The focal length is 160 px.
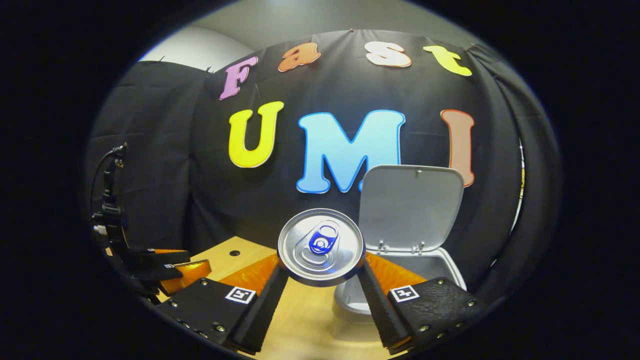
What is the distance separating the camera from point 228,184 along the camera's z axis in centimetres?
64.7

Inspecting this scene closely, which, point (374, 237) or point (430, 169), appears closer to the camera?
point (430, 169)

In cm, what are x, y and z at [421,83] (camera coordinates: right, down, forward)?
(36.2, -41.1, 36.8)

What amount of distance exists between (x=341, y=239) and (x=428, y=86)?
627mm

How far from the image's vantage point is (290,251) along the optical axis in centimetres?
11.4

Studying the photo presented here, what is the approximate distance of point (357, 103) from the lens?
45.2 cm

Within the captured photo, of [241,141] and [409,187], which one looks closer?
[409,187]

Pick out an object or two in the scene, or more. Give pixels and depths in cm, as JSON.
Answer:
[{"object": "smooth metal can", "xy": [321, 246], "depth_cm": 11.4}, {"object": "upright lid", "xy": [410, 204], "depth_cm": 23.2}]

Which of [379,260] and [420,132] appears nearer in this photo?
[379,260]

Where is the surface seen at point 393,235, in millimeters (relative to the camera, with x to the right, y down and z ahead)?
(132, 104, 255)

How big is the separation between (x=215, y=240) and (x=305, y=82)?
1045 millimetres

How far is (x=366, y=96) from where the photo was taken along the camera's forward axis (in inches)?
17.37

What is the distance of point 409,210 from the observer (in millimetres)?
235

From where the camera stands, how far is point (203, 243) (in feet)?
2.453

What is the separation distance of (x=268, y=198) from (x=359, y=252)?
53.6 cm

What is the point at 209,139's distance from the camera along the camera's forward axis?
0.643 metres

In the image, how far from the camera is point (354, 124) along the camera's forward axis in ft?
1.506

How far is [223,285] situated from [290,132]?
0.549 metres
